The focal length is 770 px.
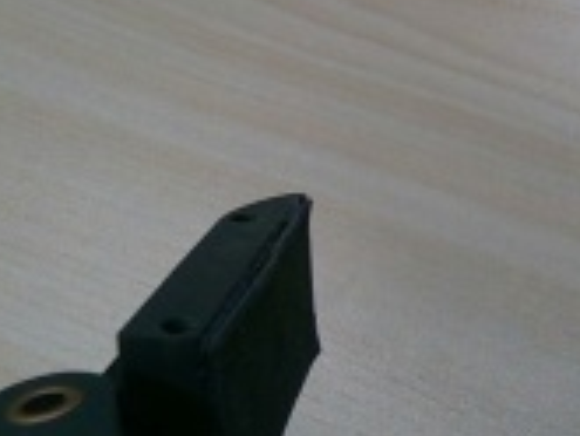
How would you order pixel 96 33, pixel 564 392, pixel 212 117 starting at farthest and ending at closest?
pixel 96 33
pixel 212 117
pixel 564 392

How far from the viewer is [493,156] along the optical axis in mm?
156

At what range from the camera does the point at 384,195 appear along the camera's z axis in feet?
0.511

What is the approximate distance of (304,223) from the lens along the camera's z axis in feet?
0.315

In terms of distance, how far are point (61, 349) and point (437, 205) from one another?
74 mm

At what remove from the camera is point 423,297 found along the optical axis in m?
0.141

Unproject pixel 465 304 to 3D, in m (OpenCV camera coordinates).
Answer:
(0.032, 0.016, 0.138)

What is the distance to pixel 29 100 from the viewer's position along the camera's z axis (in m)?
0.192

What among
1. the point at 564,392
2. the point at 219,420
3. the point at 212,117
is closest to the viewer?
the point at 219,420

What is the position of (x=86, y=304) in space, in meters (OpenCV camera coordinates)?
(-0.037, 0.016, 0.156)

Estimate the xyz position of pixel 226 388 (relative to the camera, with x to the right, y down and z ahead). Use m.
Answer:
(-0.005, 0.015, 0.072)

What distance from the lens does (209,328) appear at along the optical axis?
72 mm

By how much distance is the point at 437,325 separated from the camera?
0.137 metres

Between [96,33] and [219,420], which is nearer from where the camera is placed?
[219,420]

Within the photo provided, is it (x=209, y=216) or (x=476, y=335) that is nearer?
(x=476, y=335)

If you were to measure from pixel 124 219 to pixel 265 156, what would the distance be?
0.031 metres

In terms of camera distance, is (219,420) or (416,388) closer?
(219,420)

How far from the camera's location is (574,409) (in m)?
0.123

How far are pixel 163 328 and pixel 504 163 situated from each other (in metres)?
0.101

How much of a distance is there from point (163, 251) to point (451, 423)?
0.067m

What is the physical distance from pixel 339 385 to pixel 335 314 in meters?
0.014

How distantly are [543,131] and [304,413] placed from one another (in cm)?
7.6

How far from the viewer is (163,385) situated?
71 mm
